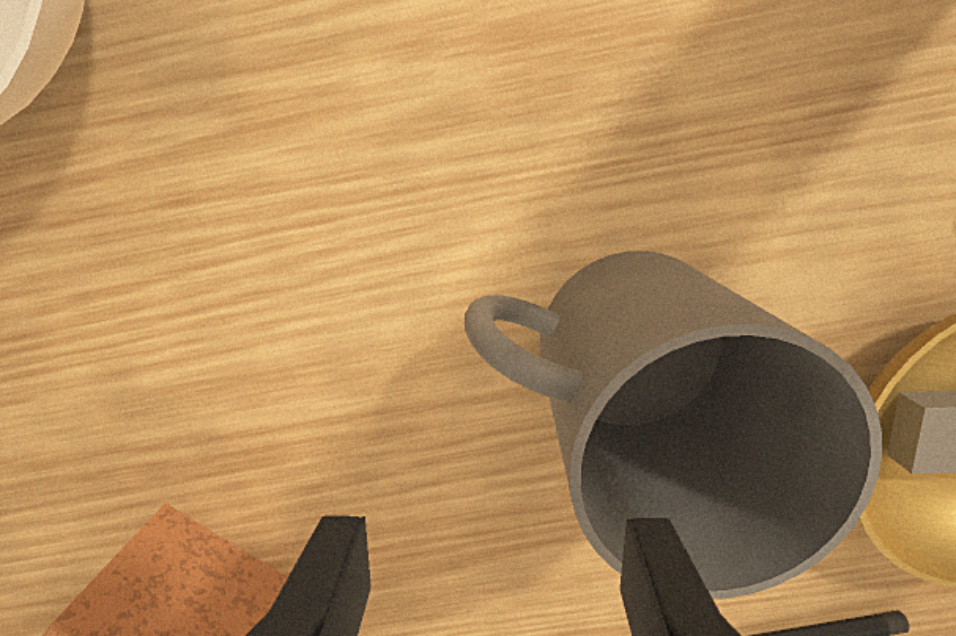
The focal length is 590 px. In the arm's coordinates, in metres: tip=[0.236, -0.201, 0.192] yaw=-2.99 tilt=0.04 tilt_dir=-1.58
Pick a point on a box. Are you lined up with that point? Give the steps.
Box: at (147, 625)
Where the gripper would land: (495, 359)
Gap right in the picture ≈ -0.142 m
Gap up in the picture ≈ -0.094 m
Picture right, in the arm's axes = (cos(yaw), sin(yaw)) = (cos(-2.99), sin(-2.99)) = (-0.989, -0.151)
Picture up, in the arm's axes = (-sin(yaw), cos(yaw)) = (0.151, -0.989)
Move = gap right · picture right + gap up · picture up = -0.142 · (-0.989, -0.151) + (-0.094) · (0.151, -0.989) = (0.126, 0.114) m
Target = tip + move = (0.236, -0.201) + (0.126, 0.114) = (0.362, -0.087) m
Length of the move = √(0.126² + 0.114²) = 0.170 m
Lined up (within 0.02 m)? 0.170 ≥ 0.02, so no
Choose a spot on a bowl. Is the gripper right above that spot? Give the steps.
Bowl: at (948, 507)
Where the gripper would land: (495, 359)
Gap right in the picture ≈ 0.221 m
Gap up in the picture ≈ -0.073 m
Picture right, in the arm's axes = (cos(yaw), sin(yaw)) = (cos(-2.99), sin(-2.99)) = (-0.989, -0.151)
Picture up, in the arm's axes = (-sin(yaw), cos(yaw)) = (0.151, -0.989)
Move = gap right · picture right + gap up · picture up = 0.221 · (-0.989, -0.151) + (-0.073) · (0.151, -0.989) = (-0.230, 0.039) m
Target = tip + move = (0.236, -0.201) + (-0.230, 0.039) = (0.006, -0.162) m
Length of the move = √((-0.230)² + 0.039²) = 0.233 m
Lined up (within 0.02 m)? 0.233 ≥ 0.02, so no
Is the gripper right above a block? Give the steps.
Block: at (948, 432)
Where the gripper would land: (495, 359)
Gap right in the picture ≈ 0.200 m
Gap up in the picture ≈ -0.027 m
Picture right, in the arm's axes = (cos(yaw), sin(yaw)) = (cos(-2.99), sin(-2.99)) = (-0.989, -0.151)
Picture up, in the arm's axes = (-sin(yaw), cos(yaw)) = (0.151, -0.989)
Move = gap right · picture right + gap up · picture up = 0.200 · (-0.989, -0.151) + (-0.027) · (0.151, -0.989) = (-0.202, -0.003) m
Target = tip + move = (0.236, -0.201) + (-0.202, -0.003) = (0.034, -0.204) m
Length of the move = √((-0.202)² + (-0.003)²) = 0.202 m
Lined up (within 0.02 m)? 0.202 ≥ 0.02, so no
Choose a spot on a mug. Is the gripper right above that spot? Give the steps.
Mug: at (693, 417)
Where the gripper would land: (495, 359)
Gap right in the picture ≈ 0.089 m
Gap up in the picture ≈ -0.022 m
Picture right, in the arm's axes = (cos(yaw), sin(yaw)) = (cos(-2.99), sin(-2.99)) = (-0.989, -0.151)
Picture up, in the arm's axes = (-sin(yaw), cos(yaw)) = (0.151, -0.989)
Move = gap right · picture right + gap up · picture up = 0.089 · (-0.989, -0.151) + (-0.022) · (0.151, -0.989) = (-0.091, 0.008) m
Target = tip + move = (0.236, -0.201) + (-0.091, 0.008) = (0.145, -0.193) m
Length of the move = √((-0.091)² + 0.008²) = 0.091 m
Lined up (within 0.02 m)? 0.091 ≥ 0.02, so no
